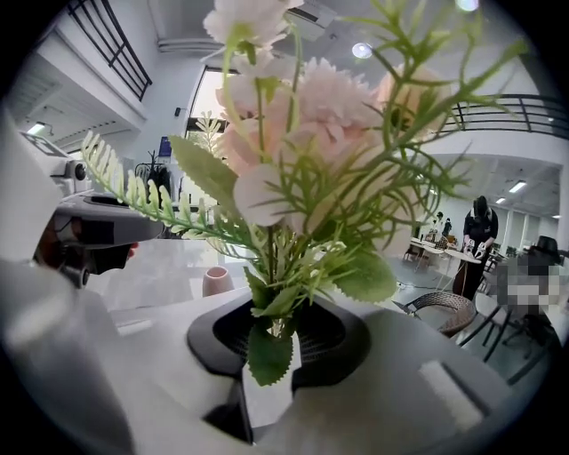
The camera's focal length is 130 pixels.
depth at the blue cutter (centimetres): no blue cutter visible
small pink vase (x, y): (216, 281)
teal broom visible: no
point (211, 289) distance from lens (centimetres): 17.0
